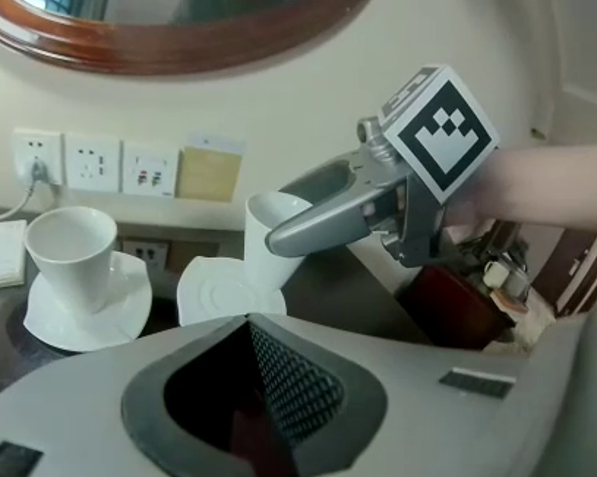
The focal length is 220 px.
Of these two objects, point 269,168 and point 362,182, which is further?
point 269,168

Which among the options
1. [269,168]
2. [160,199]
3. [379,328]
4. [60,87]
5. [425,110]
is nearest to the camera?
[425,110]

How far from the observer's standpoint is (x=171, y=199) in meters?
0.34

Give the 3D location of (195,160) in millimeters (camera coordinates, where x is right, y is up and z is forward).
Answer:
(-166, 127, 317)

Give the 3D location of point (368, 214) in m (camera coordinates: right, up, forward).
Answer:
(0.051, 0.017, 0.161)

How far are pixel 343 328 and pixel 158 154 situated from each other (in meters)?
0.39

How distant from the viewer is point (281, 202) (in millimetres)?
243

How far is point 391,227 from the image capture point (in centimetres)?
18.1

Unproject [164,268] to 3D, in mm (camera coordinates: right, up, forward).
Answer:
(-187, -49, 278)

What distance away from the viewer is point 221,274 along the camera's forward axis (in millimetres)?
303

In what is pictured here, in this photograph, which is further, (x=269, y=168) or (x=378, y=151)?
(x=269, y=168)

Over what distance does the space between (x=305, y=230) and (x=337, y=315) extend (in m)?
0.23

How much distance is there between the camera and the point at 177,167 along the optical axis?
30.9 centimetres

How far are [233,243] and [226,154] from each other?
0.536 feet

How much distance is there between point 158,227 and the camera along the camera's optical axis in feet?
1.12

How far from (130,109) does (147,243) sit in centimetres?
21.3

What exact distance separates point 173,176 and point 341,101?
344 millimetres

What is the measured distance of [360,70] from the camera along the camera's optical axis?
36.1cm

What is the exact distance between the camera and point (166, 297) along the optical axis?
9.48 inches

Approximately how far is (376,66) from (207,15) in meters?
0.34

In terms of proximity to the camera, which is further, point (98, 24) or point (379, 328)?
point (379, 328)

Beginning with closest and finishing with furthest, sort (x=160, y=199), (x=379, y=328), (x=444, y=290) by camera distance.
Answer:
(x=160, y=199) → (x=379, y=328) → (x=444, y=290)

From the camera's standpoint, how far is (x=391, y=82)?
0.41 metres
